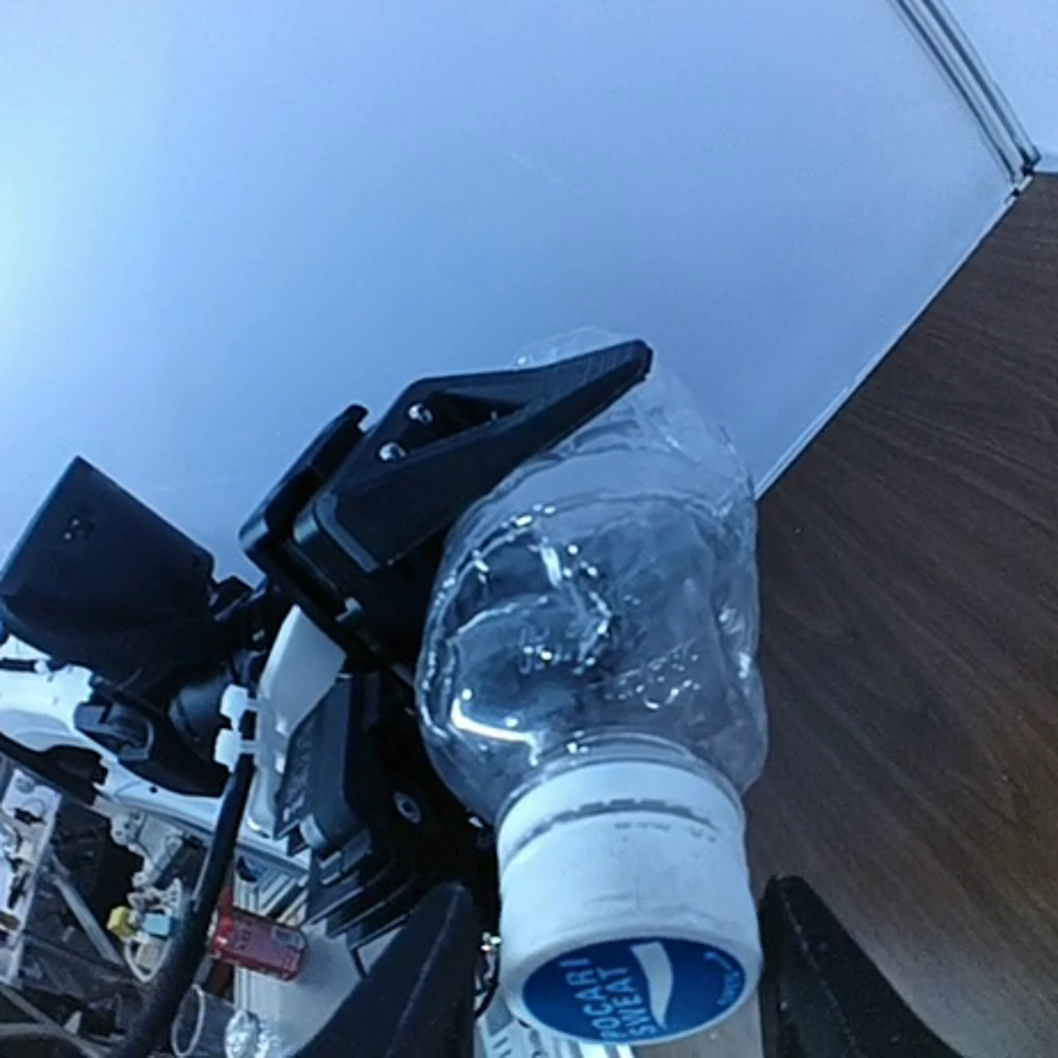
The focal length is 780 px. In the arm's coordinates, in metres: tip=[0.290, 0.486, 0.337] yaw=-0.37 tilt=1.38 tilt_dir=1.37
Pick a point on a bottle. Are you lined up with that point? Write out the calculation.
Bottle: pixel (589, 681)
Where the gripper would land if lowered vertically: (617, 919)
Error right in the picture ≈ 0.006 m (measured parallel to the ground, though from here the point appears left of the landing spot)
Error up in the picture ≈ 0.031 m
Picture right, in the arm's axes = (cos(yaw), sin(yaw)) = (cos(-0.37), sin(-0.37)) = (0.932, -0.362)
Picture up, in the arm's axes = (-sin(yaw), cos(yaw)) = (0.362, 0.932)
Move = error right × picture right + error up × picture up = 0.006 × (0.932, -0.362) + 0.031 × (0.362, 0.932) = (0.017, 0.027) m
Goal = tip + move = (0.290, 0.486) + (0.017, 0.027) = (0.307, 0.513) m
Distance to move = √(0.017² + 0.027²) = 0.032 m
Lined up (within 0.02 m)? 0.032 ≥ 0.02, so no
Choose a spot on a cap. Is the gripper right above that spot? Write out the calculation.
Cap: pixel (630, 937)
Where the gripper would land if lowered vertically: (617, 919)
Error right in the picture ≈ 0.016 m
Error up in the picture ≈ -0.010 m
Picture right, in the arm's axes = (cos(yaw), sin(yaw)) = (cos(-0.37), sin(-0.37)) = (0.932, -0.362)
Picture up, in the arm's axes = (-sin(yaw), cos(yaw)) = (0.362, 0.932)
Move = error right × picture right + error up × picture up = 0.016 × (0.932, -0.362) + (-0.010) × (0.362, 0.932) = (0.011, -0.015) m
Goal = tip + move = (0.290, 0.486) + (0.011, -0.015) = (0.301, 0.471) m
Distance to move = √(0.011² + (-0.015)²) = 0.019 m
Lined up (within 0.02 m)? 0.019 < 0.02, so yes
